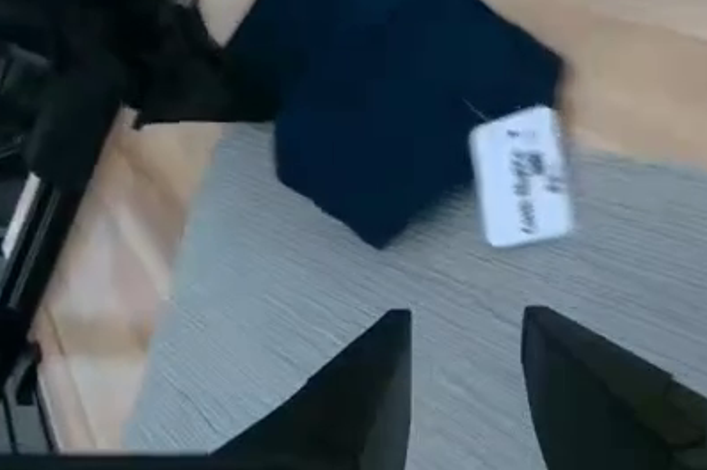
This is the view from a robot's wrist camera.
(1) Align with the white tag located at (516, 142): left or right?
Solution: right
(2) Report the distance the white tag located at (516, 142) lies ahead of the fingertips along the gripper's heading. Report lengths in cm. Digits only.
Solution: 13.8
